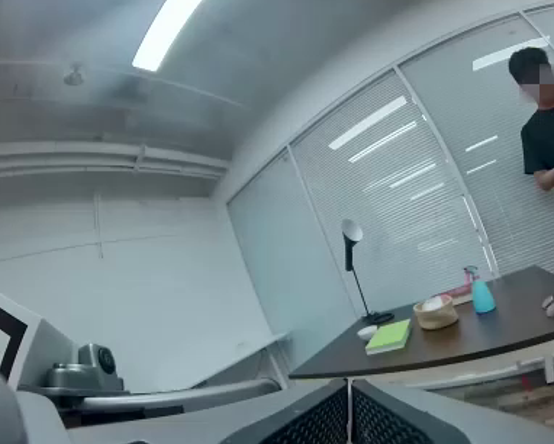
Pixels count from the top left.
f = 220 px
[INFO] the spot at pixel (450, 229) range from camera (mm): 1074
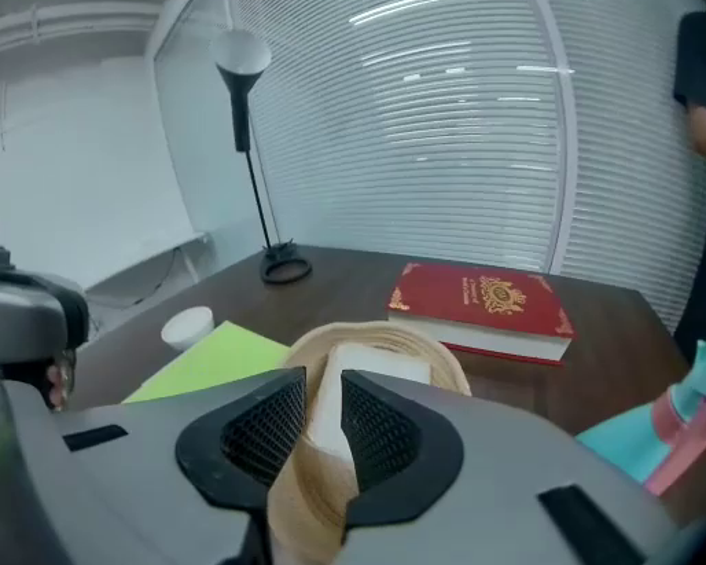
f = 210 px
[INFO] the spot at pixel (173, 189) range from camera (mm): 1205
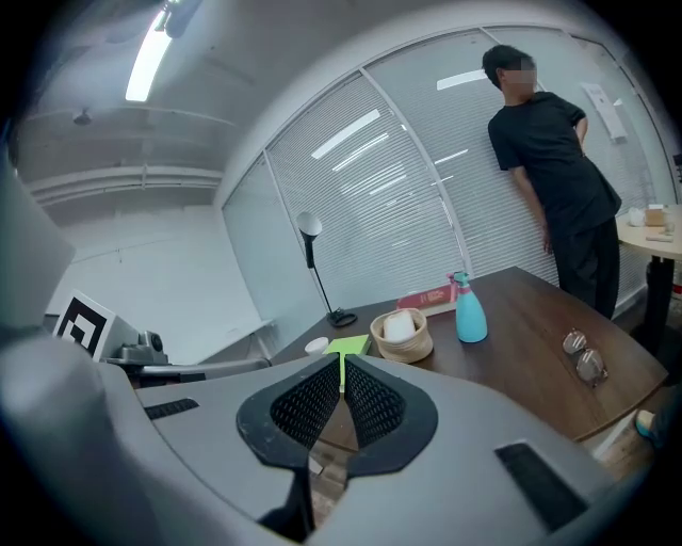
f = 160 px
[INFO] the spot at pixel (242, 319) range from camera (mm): 1739
